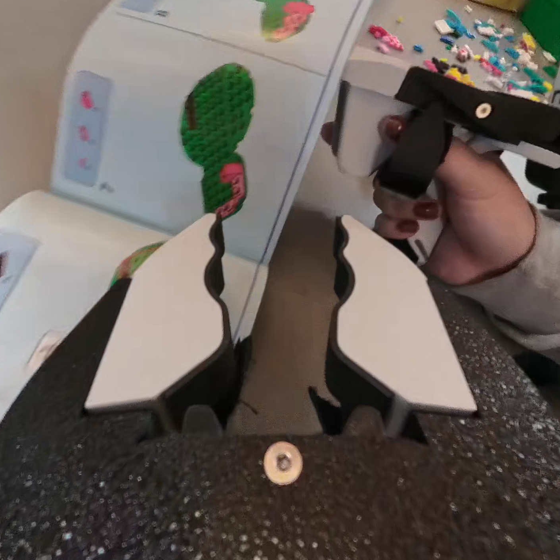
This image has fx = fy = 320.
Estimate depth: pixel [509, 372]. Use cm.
7.1cm.
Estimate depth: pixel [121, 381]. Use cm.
6.8cm.
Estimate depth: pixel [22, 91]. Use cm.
18.6cm.
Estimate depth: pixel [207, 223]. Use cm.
11.5cm.
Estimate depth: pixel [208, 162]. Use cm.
15.8cm.
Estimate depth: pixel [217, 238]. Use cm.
12.1cm.
